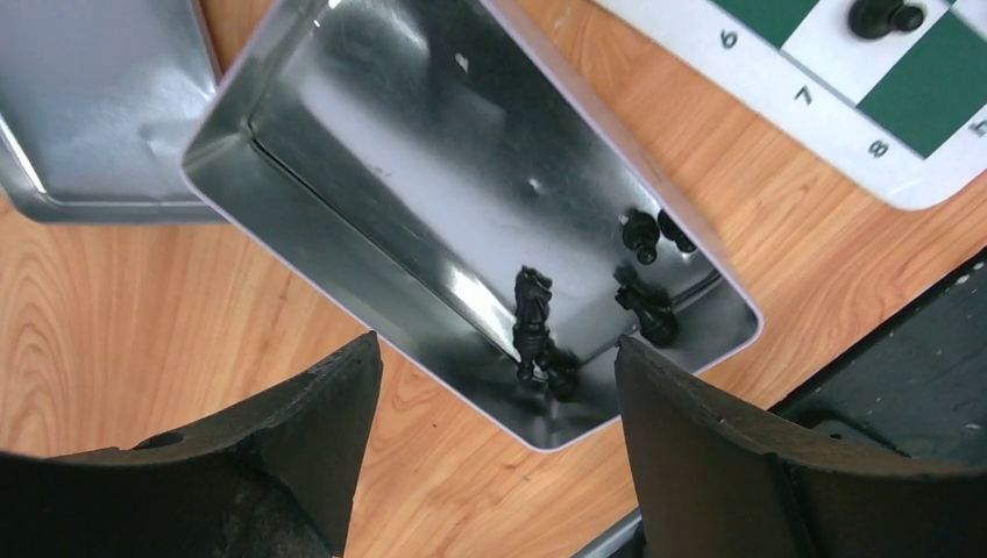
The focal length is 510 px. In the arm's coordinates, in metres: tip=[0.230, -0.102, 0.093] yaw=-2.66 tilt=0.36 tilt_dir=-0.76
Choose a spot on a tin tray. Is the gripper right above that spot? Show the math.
Tin tray: at (412, 151)
Where the gripper would land: (522, 223)
Offset right in the picture: about -0.046 m
Offset up in the picture: about 0.031 m
Picture right, in the arm's axes = (cos(yaw), sin(yaw)) = (cos(-2.66), sin(-2.66)) = (-0.886, -0.463)
Picture up, in the arm's axes = (-sin(yaw), cos(yaw)) = (0.463, -0.886)
Move = offset right * picture right + offset up * picture up = -0.046 * (-0.886, -0.463) + 0.031 * (0.463, -0.886) = (0.055, -0.006) m
New position = tip + move = (0.230, -0.102) + (0.055, -0.006) = (0.285, -0.108) m
Length of the move = sqrt(0.055^2 + (-0.006)^2) = 0.055 m
Lined up (within 0.02 m)? 0.055 >= 0.02, so no
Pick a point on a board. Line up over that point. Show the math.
Board: at (879, 101)
Where the gripper would land: (522, 223)
Offset right in the picture: about 0.129 m
Offset up in the picture: about 0.057 m
Picture right, in the arm's axes = (cos(yaw), sin(yaw)) = (cos(-2.66), sin(-2.66)) = (-0.886, -0.463)
Picture up, in the arm's axes = (-sin(yaw), cos(yaw)) = (0.463, -0.886)
Move = offset right * picture right + offset up * picture up = 0.129 * (-0.886, -0.463) + 0.057 * (0.463, -0.886) = (-0.088, -0.110) m
New position = tip + move = (0.230, -0.102) + (-0.088, -0.110) = (0.142, -0.212) m
Length of the move = sqrt((-0.088)^2 + (-0.110)^2) = 0.141 m
Lined up to begin with (within 0.02 m)? 0.141 >= 0.02, so no
